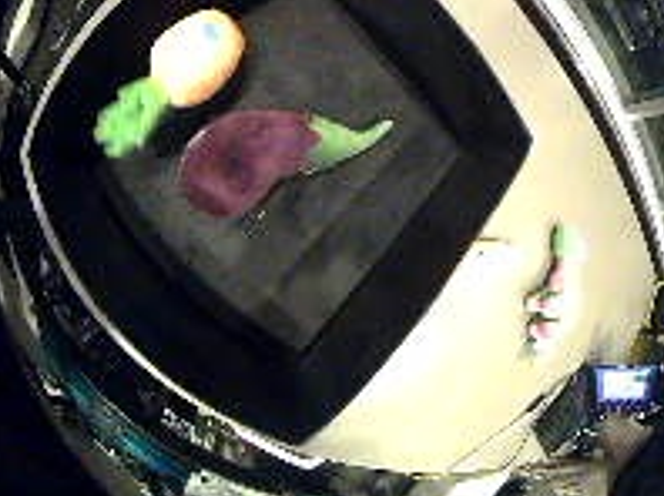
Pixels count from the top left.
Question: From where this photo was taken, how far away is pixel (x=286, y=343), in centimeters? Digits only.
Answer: 34.1

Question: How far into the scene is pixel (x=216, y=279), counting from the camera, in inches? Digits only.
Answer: 12.5

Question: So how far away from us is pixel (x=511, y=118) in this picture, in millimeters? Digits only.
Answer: 192

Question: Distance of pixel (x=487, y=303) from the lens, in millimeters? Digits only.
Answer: 386

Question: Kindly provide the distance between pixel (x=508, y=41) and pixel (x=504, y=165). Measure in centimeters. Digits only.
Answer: 33.6

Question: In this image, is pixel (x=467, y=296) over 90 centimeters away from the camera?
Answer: No.

